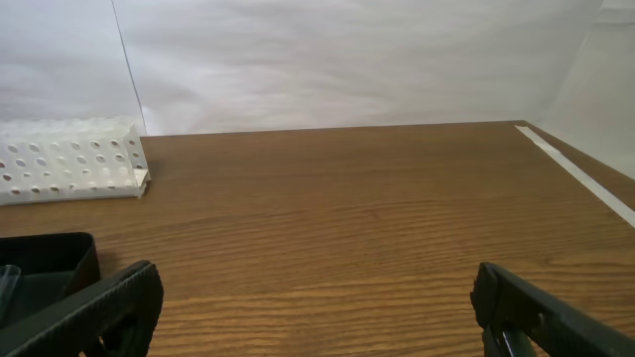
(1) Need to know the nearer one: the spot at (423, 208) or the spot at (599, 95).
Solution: Of the two, the spot at (423, 208) and the spot at (599, 95), the one nearest the camera is the spot at (423, 208).
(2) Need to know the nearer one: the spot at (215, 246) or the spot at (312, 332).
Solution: Of the two, the spot at (215, 246) and the spot at (312, 332), the one nearest the camera is the spot at (312, 332).
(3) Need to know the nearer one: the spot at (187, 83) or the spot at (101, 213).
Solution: Of the two, the spot at (187, 83) and the spot at (101, 213), the one nearest the camera is the spot at (101, 213).
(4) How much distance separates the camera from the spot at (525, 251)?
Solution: Relative to the camera, the spot at (525, 251) sits at a depth of 36.4 cm.
